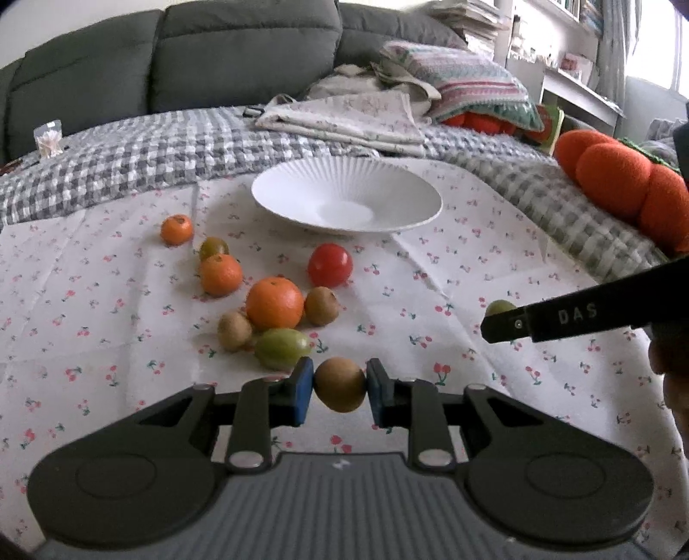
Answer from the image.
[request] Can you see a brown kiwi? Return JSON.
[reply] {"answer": true}
